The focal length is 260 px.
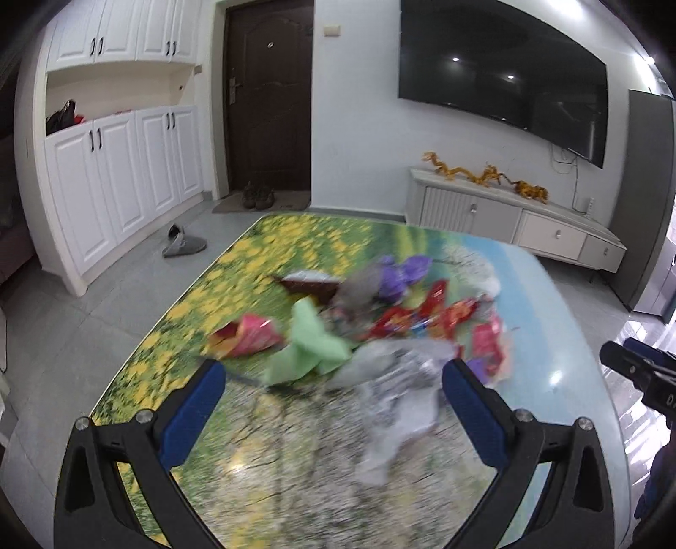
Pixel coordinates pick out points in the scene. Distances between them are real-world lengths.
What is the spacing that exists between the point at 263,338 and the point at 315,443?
108 millimetres

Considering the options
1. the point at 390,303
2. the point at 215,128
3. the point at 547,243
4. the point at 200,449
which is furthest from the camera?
the point at 215,128

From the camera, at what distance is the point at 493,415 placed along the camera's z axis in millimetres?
63

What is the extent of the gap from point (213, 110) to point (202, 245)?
1343mm

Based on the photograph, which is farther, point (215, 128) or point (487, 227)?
point (215, 128)

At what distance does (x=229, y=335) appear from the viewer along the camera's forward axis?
23.2cm

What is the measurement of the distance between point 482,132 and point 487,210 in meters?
0.51

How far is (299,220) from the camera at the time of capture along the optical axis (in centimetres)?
50.5

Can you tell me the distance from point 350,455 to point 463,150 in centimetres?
159.6

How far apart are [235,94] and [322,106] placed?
3.777 ft

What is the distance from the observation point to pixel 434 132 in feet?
4.01

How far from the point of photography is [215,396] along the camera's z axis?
0.09 meters

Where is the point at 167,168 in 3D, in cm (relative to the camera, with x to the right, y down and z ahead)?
(-128.4, -89.5, 153.9)

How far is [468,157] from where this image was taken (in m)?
1.25

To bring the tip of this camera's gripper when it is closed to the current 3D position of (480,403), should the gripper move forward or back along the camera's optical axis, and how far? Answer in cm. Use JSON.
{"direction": "back", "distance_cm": 5.9}

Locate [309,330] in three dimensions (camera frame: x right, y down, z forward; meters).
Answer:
(-0.021, 0.039, 0.216)

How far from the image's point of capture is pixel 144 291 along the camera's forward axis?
104.9 centimetres

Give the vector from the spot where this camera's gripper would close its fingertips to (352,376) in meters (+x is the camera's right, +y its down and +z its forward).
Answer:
(0.015, 0.042, 0.079)

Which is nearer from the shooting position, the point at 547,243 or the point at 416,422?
the point at 416,422

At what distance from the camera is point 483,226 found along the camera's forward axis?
1.21m

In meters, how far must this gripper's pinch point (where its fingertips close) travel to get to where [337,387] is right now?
0.10

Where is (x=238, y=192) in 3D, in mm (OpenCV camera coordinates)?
(-912, -875, 2238)

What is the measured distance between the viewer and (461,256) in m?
0.41

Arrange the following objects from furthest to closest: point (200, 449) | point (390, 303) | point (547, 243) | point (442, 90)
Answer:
point (547, 243) → point (442, 90) → point (390, 303) → point (200, 449)

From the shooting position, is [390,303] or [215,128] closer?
[390,303]

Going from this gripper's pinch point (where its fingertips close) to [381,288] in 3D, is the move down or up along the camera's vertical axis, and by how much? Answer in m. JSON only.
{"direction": "up", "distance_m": 0.031}

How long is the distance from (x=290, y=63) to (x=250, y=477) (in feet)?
7.94
